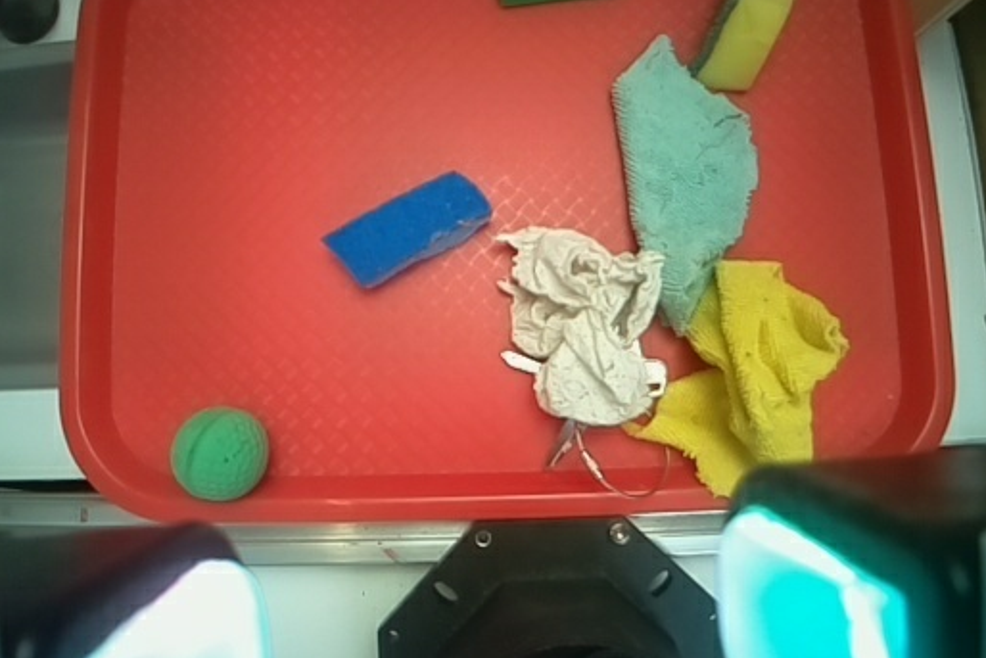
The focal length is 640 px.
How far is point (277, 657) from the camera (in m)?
0.28
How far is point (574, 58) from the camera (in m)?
0.30
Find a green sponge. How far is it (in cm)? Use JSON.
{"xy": [752, 23], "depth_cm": 26.9}
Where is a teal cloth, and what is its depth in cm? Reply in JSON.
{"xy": [685, 177], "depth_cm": 28.8}
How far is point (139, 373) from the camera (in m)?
0.29
